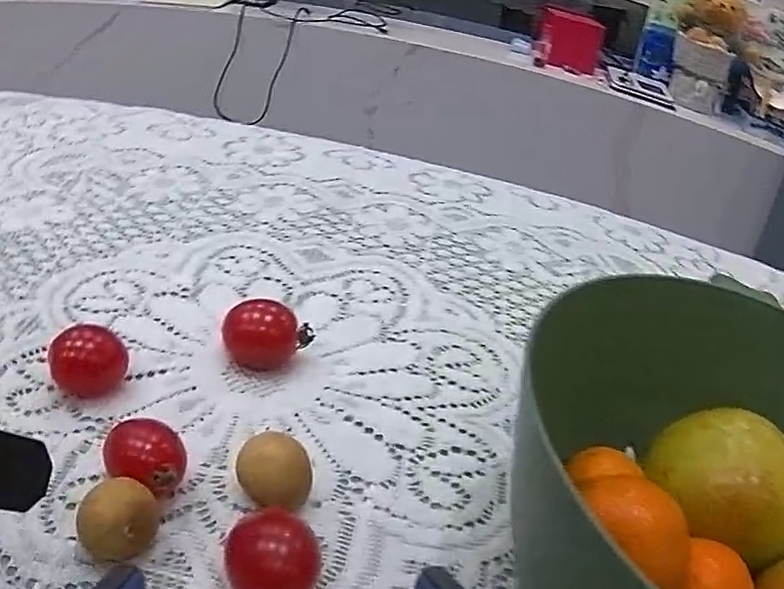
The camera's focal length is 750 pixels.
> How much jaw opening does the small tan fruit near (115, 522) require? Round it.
Maybe 1 inch.
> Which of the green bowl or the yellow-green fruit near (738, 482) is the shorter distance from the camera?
Should be the yellow-green fruit.
